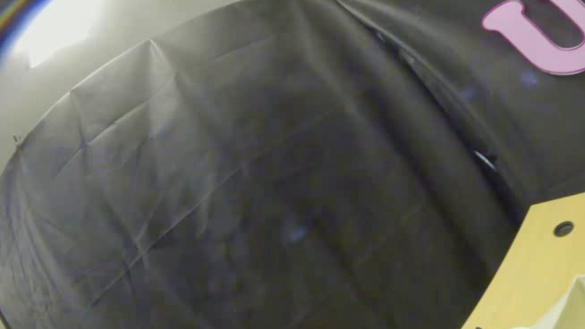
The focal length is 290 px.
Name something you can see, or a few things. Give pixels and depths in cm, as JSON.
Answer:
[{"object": "wooden table", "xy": [537, 265], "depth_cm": 42.5}]

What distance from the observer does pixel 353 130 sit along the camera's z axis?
843 millimetres

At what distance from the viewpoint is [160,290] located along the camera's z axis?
0.595 meters

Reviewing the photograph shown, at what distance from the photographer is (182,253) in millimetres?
641

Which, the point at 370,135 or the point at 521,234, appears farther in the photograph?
the point at 370,135

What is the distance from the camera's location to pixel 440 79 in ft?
2.886

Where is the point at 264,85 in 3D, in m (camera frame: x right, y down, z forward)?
(-0.100, -0.273, 0.868)

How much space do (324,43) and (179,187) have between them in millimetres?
713

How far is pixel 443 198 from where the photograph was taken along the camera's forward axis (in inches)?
31.89

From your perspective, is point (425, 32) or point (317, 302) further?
point (425, 32)

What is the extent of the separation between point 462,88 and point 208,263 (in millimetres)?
949

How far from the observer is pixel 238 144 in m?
0.778

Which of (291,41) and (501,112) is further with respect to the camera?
(291,41)

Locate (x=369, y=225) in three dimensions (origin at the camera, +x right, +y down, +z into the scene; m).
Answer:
(0.200, 0.184, 0.733)

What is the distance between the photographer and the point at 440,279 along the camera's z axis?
2.266 feet

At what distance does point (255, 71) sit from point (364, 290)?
2.590 feet

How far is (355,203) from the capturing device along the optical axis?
755 millimetres

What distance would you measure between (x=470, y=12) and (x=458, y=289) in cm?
98.7
